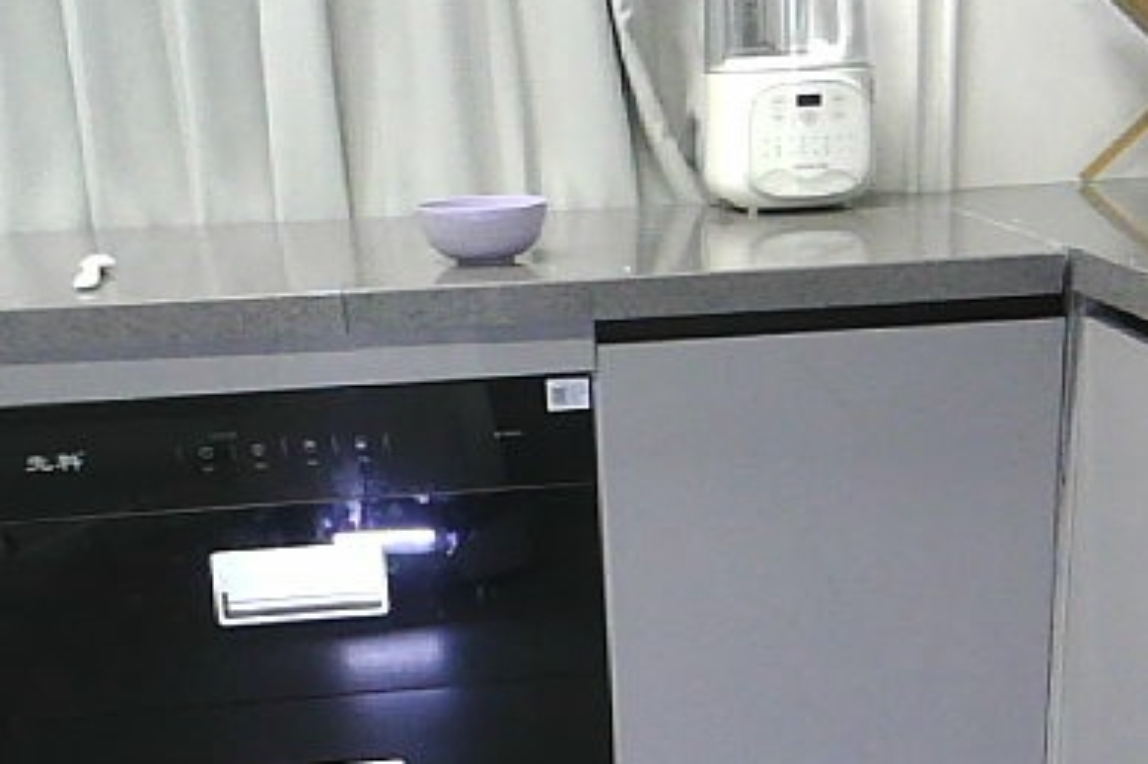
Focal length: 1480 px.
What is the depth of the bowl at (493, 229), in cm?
142.9
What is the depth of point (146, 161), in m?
1.90
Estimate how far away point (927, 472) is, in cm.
146.0
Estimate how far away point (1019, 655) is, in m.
1.54
